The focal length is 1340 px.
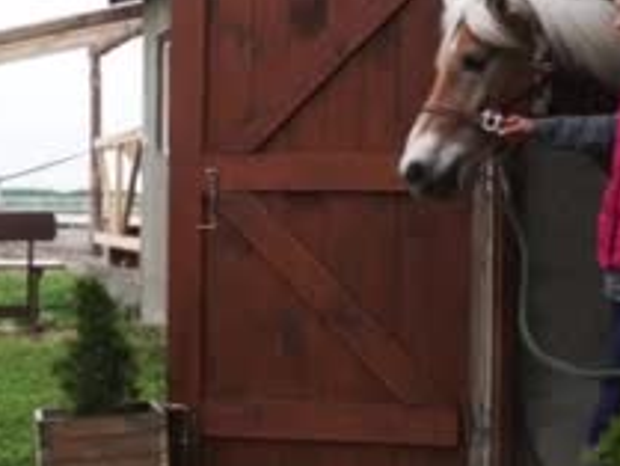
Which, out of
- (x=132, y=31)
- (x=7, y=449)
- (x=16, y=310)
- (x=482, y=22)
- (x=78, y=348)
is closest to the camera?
(x=482, y=22)

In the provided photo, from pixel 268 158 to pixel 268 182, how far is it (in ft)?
0.32

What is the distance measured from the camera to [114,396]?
17.8 feet

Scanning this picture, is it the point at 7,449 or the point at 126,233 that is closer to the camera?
the point at 7,449

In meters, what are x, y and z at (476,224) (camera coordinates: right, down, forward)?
(0.68, -0.04, 5.44)

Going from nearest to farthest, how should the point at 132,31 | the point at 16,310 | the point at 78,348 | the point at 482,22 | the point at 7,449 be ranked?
the point at 482,22
the point at 78,348
the point at 7,449
the point at 16,310
the point at 132,31

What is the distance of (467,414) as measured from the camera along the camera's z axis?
5.41 metres

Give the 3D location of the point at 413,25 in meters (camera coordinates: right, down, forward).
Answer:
(0.42, -0.84, 5.40)

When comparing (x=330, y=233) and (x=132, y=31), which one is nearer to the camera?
(x=330, y=233)

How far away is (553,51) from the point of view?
4.44 meters

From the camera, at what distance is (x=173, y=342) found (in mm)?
5725

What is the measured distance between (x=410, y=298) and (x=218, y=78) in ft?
4.02

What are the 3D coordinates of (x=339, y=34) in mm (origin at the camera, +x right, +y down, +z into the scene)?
(124, -811, 5489)

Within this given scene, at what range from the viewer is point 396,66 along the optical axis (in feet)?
17.8

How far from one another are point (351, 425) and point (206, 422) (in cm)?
63

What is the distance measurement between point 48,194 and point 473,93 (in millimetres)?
30926

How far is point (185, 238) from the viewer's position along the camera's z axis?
5700 mm

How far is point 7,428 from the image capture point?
7318mm

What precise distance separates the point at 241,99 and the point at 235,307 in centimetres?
86

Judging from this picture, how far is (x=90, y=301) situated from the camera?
5.39 meters

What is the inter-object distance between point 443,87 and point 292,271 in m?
1.38

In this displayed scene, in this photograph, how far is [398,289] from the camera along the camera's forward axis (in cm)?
546

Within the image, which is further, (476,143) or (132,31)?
(132,31)
